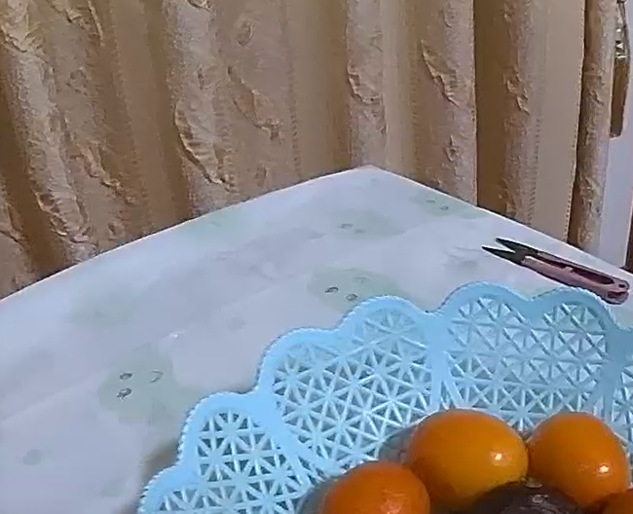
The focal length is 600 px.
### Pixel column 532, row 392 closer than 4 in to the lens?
Nope.

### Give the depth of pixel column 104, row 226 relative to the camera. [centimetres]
Its depth is about 68.4 cm.

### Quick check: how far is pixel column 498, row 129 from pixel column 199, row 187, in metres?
Close to 0.466 m.

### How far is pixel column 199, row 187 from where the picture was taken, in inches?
I'd estimate 24.9 in.

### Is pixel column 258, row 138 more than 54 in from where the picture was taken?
Nope.

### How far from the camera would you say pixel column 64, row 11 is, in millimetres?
Estimated at 583 mm.

